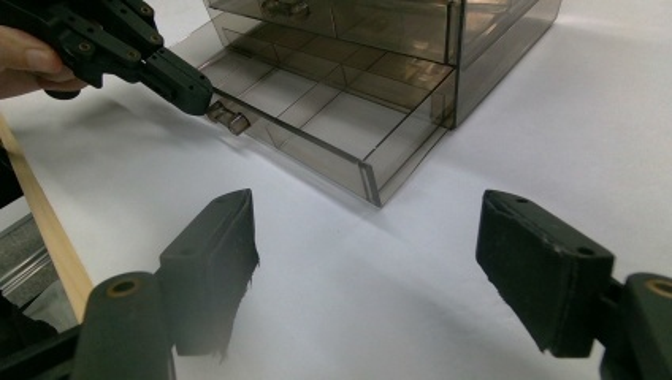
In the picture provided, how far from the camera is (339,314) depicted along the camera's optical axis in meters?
0.135

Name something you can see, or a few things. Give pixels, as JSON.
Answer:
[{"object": "drawer", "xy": [317, 135]}]

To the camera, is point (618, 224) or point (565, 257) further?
point (618, 224)

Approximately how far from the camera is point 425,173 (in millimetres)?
172

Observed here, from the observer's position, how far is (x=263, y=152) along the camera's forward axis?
0.679 ft

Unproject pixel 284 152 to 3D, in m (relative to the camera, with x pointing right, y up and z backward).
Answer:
(-0.030, 0.023, -0.203)

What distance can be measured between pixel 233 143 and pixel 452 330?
16.4 centimetres

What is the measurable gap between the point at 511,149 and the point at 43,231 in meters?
0.266

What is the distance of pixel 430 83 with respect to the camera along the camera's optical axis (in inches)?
6.90

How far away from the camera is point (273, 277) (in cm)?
15.2

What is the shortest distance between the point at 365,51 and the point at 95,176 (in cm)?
19.2

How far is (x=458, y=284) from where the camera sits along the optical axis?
0.438 ft

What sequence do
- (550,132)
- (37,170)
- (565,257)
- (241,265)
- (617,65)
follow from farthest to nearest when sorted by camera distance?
1. (37,170)
2. (617,65)
3. (550,132)
4. (241,265)
5. (565,257)

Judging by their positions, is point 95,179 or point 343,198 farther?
point 95,179

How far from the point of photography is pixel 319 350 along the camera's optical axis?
128 millimetres

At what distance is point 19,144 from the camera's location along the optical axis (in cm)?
27.6

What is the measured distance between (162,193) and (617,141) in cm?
24.0

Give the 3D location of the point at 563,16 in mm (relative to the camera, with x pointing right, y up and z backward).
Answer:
(157, 120, -234)
